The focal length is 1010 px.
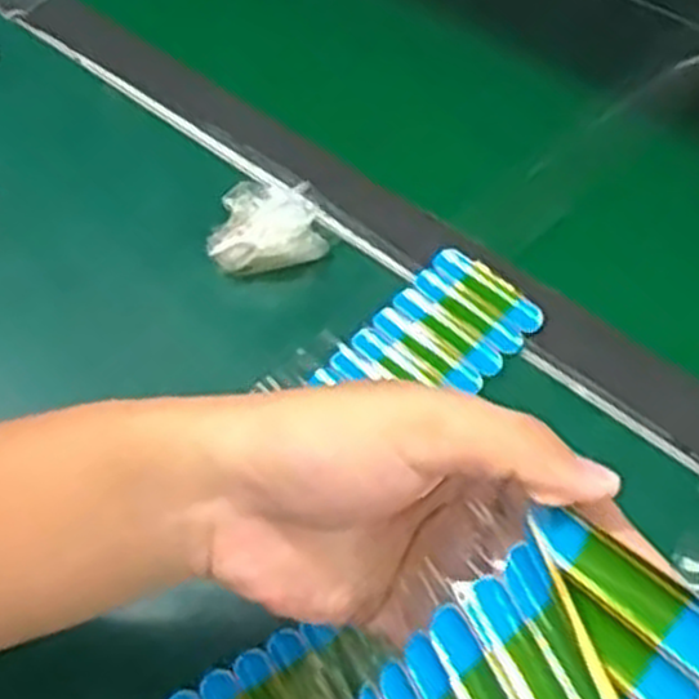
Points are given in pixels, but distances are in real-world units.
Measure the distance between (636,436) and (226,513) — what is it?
241mm

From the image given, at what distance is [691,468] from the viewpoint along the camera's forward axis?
0.478 metres

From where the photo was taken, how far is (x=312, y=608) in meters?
0.330

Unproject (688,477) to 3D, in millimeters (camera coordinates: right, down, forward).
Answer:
(149, 55, 475)

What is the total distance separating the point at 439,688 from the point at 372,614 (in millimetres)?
34

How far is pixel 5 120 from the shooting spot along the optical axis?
57.5cm

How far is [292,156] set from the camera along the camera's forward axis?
58.0cm

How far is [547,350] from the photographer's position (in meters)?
0.506

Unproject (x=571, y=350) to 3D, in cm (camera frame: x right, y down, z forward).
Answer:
(10.6, -0.2, 50.4)

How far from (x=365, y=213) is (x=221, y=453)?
0.285 metres

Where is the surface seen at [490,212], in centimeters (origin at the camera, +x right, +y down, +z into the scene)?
(8.0, -8.0, 58.2)

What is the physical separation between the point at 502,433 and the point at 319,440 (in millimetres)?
52

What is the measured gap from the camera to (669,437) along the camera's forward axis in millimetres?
484

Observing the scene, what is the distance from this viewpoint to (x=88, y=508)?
32.1 centimetres

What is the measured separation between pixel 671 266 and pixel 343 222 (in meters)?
0.186

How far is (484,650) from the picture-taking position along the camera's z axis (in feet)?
1.020

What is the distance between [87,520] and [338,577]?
81mm

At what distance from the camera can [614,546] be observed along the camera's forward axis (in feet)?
0.984
